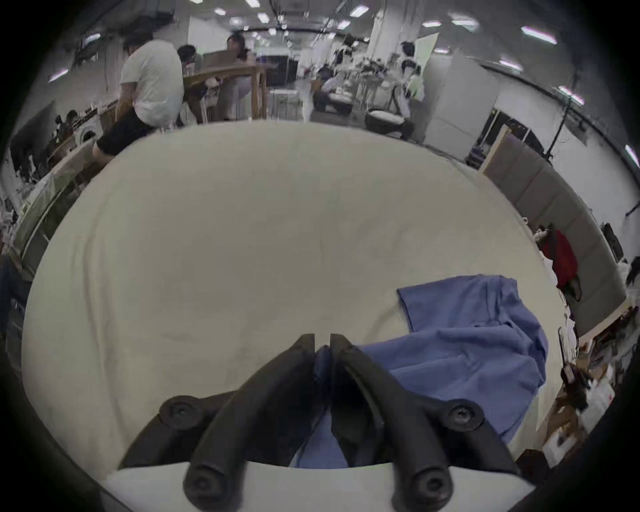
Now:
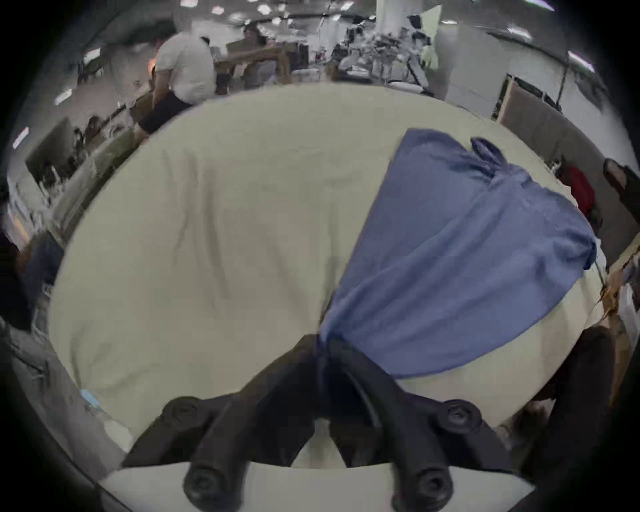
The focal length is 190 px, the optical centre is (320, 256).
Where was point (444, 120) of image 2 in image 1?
[421, 198]
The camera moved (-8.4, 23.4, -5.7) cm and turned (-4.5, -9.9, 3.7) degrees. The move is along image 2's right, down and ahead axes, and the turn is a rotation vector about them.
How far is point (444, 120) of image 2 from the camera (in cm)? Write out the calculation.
Match in image 1: (421, 198)
Lens distortion: too large to triangulate
Depth ≈ 40.1 cm
